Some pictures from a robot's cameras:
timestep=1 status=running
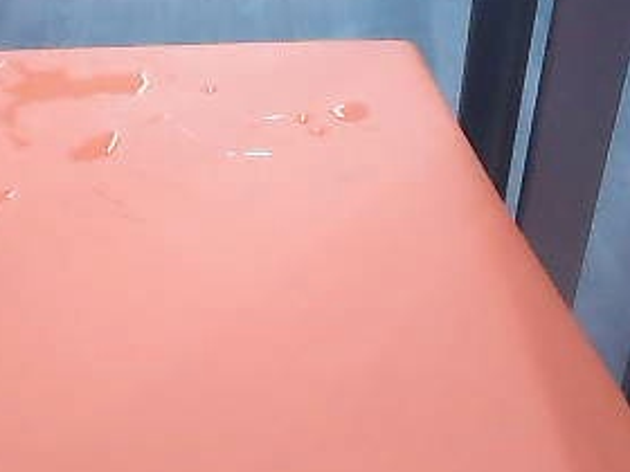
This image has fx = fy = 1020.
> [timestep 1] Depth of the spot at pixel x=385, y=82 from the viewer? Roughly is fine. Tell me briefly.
0.46 metres from the camera.
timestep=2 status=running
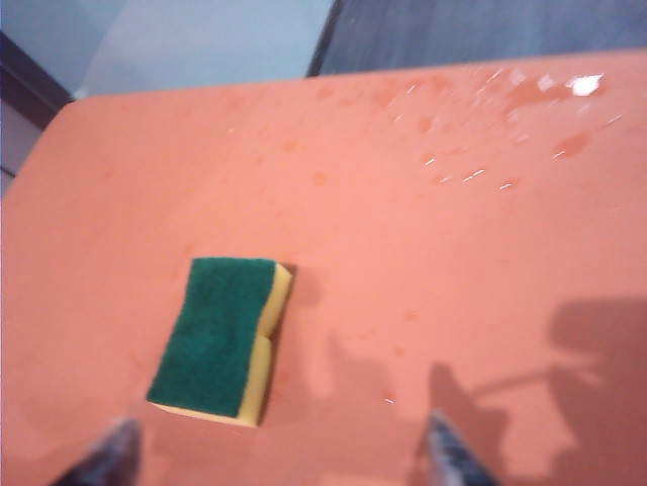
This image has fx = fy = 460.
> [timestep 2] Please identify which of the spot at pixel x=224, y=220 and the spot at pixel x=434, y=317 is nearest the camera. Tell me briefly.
Going with the spot at pixel x=434, y=317.
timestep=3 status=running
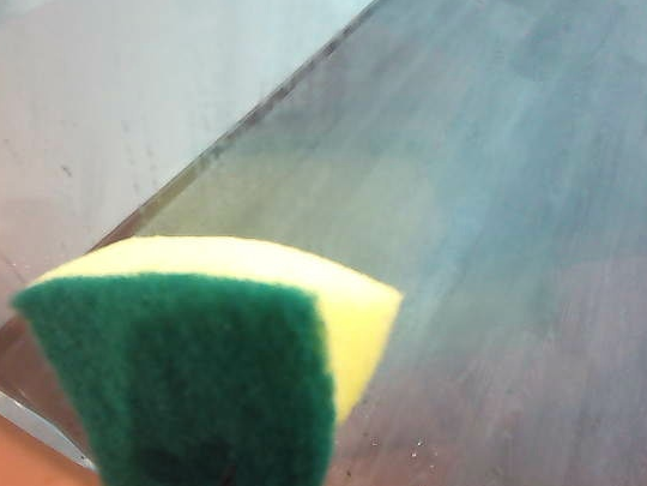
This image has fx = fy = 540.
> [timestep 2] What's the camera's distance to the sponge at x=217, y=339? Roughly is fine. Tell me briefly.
Depth: 0.30 metres.
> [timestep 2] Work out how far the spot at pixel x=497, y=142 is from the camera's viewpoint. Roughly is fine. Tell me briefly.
Maybe 0.33 metres.
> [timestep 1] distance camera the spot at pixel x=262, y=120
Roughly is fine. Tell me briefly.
Its depth is about 0.44 metres.
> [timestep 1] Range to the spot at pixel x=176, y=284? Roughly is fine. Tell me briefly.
Close to 0.36 metres.
